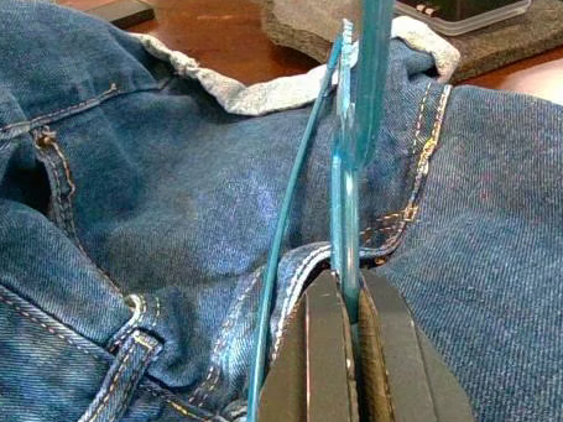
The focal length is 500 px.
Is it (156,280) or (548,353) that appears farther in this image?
(156,280)

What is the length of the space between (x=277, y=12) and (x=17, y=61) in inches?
11.44

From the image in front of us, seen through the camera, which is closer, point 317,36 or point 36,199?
point 36,199

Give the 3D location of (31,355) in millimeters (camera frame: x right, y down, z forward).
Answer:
(-62, 36, 128)

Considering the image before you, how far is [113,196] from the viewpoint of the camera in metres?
0.191

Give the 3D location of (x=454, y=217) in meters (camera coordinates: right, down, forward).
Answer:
(0.054, 0.002, 0.154)

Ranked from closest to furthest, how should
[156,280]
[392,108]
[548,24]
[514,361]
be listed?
[514,361], [156,280], [392,108], [548,24]

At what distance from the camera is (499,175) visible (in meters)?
0.159

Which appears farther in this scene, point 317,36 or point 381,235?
point 317,36

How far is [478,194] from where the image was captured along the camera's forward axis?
0.158 metres

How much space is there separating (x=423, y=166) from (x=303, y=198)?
4.3 cm

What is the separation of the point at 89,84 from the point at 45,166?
1.95 inches

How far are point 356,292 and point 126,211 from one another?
122mm

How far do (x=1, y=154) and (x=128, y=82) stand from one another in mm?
84

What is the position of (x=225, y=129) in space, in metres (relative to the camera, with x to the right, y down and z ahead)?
(-0.026, -0.038, 0.236)

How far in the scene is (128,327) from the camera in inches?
5.30

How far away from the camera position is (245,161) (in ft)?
0.635

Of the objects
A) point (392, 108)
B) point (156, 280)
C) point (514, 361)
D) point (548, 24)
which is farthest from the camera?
point (548, 24)

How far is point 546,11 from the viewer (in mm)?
382

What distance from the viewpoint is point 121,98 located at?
0.219m

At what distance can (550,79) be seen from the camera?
0.327 meters

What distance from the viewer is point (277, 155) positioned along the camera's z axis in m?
0.194
